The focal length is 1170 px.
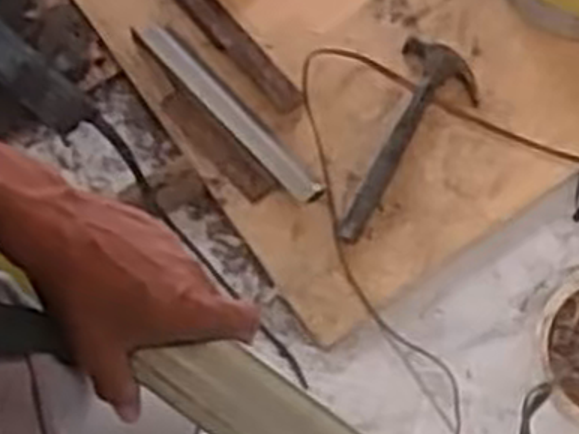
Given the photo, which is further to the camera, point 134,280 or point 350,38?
point 350,38

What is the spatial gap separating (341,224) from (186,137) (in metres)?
0.23

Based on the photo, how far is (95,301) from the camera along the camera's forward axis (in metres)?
0.60

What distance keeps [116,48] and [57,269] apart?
0.94m

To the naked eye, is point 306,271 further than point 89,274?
Yes

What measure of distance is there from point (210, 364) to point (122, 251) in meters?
0.09

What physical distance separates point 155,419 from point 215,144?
59.2 centimetres

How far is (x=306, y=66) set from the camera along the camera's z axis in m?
1.48

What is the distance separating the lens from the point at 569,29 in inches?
57.87

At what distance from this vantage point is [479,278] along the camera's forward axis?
1.42 m

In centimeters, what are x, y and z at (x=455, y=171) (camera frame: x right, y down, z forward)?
(20.5, -5.5, 144.1)

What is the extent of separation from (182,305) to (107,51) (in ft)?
3.06

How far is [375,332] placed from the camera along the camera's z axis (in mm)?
1422

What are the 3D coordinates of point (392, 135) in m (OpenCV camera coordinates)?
(0.128, -0.101, 1.456)

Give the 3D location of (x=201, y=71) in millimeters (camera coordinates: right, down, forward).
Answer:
(-109, -181, 1466)

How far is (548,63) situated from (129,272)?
989mm

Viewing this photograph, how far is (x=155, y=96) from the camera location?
58.14 inches

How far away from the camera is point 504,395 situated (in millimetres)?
1395

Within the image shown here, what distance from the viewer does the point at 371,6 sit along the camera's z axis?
58.84 inches

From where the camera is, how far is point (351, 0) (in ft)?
4.92

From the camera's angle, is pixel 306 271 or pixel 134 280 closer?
pixel 134 280
